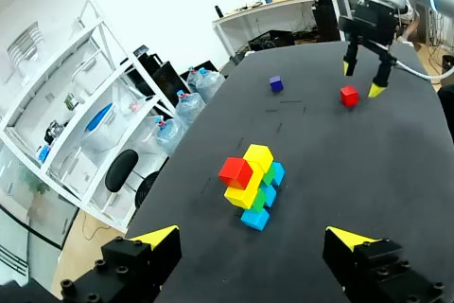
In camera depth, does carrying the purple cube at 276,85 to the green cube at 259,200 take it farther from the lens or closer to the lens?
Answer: closer
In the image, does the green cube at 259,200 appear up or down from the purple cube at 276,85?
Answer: down
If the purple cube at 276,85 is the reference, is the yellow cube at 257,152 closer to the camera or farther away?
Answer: closer
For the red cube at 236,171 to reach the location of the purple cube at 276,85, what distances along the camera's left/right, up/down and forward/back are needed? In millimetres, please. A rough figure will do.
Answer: right by 88, up by 214, forward by 270
